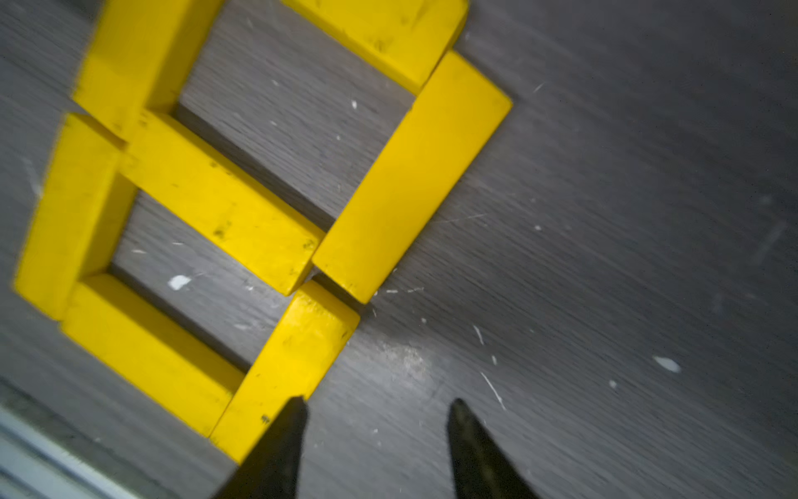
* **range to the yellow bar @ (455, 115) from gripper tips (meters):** 0.097
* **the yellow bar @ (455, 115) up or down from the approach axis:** up
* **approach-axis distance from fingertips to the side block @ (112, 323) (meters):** 0.039
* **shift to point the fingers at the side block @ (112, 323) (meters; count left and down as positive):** (0.130, -0.001)
